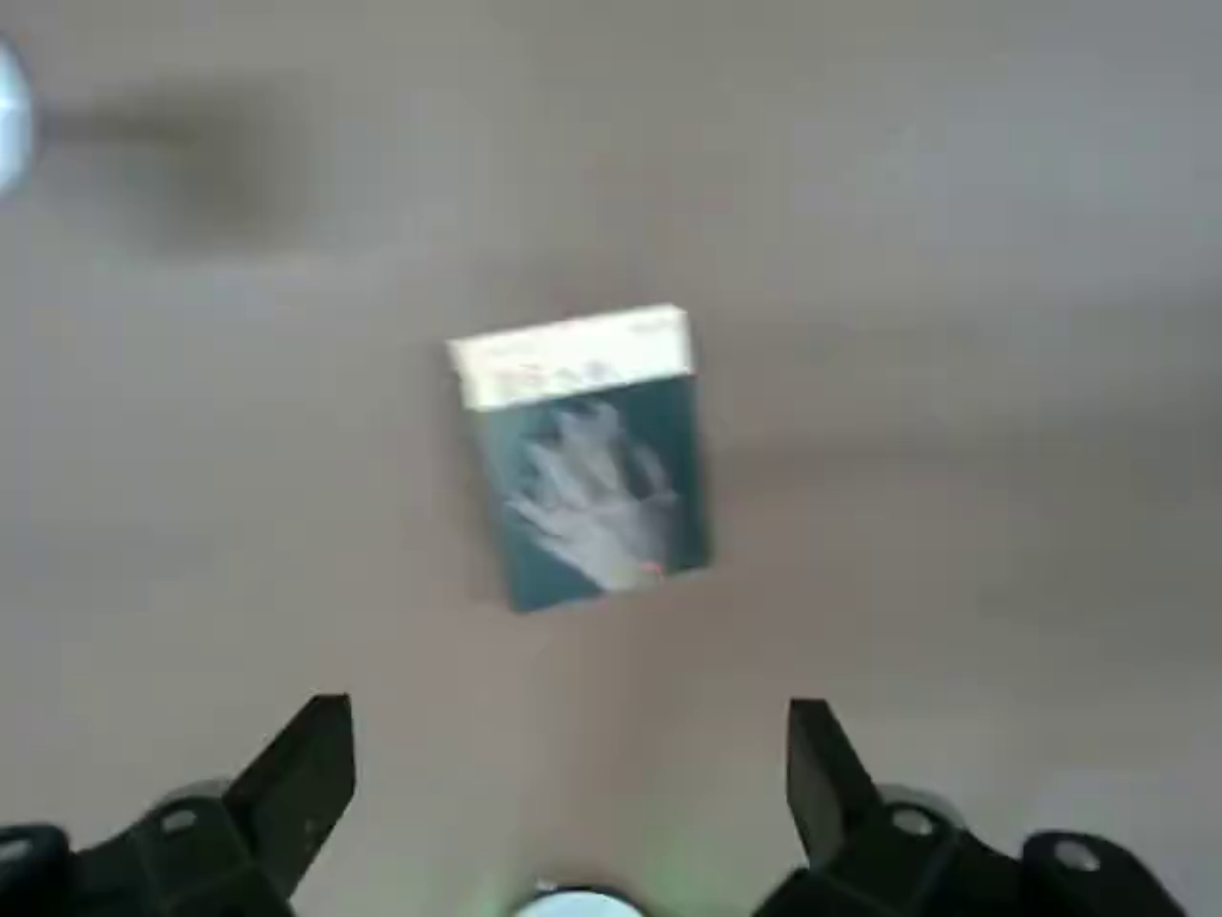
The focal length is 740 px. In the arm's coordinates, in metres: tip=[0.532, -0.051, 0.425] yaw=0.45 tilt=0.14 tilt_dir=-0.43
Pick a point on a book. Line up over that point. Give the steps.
Book: pixel (579, 402)
Where the gripper would land: (563, 413)
Offset right in the picture ≈ 0.012 m
Offset up in the picture ≈ 0.008 m
Picture right, in the arm's axes = (cos(yaw), sin(yaw)) = (cos(0.45), sin(0.45)) = (0.900, 0.435)
Picture up, in the arm's axes = (-sin(yaw), cos(yaw)) = (-0.435, 0.900)
Move = offset right × picture right + offset up × picture up = 0.012 × (0.900, 0.435) + 0.008 × (-0.435, 0.900) = (0.007, 0.012) m
Target = tip + move = (0.532, -0.051) + (0.007, 0.012) = (0.539, -0.039) m
Distance to move = √(0.007² + 0.012²) = 0.014 m
Already lined up (within 0.02 m)? 0.014 < 0.02, so yes
